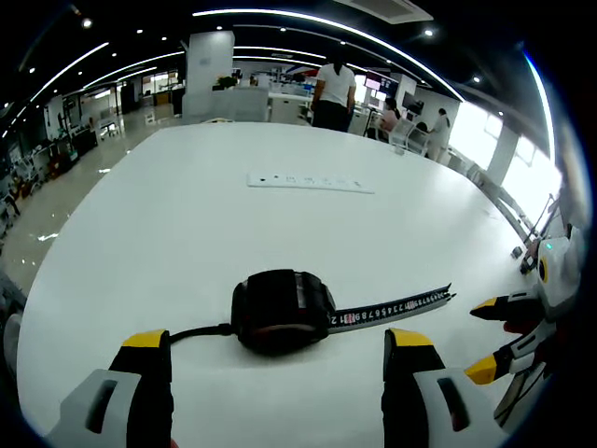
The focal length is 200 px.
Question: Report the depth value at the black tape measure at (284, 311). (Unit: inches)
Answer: From where the picture was taken, the black tape measure at (284, 311) is about 5.0 inches away.

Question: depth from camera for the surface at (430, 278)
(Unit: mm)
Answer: The z-distance from the camera to the surface at (430, 278) is 269 millimeters.

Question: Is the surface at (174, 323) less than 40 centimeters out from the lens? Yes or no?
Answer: Yes.

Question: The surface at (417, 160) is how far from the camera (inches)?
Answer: Measured from the camera, the surface at (417, 160) is 34.1 inches away.

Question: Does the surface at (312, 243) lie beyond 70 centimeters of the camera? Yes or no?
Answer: No.

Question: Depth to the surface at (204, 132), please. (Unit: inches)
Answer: From the lens, the surface at (204, 132) is about 25.2 inches away.

